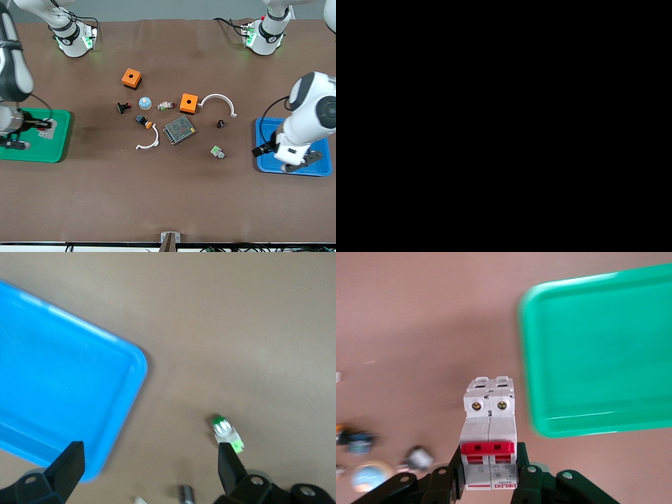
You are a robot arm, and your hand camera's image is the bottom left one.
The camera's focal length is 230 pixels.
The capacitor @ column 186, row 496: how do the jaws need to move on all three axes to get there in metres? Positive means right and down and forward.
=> (0.047, 0.183, 0.221)
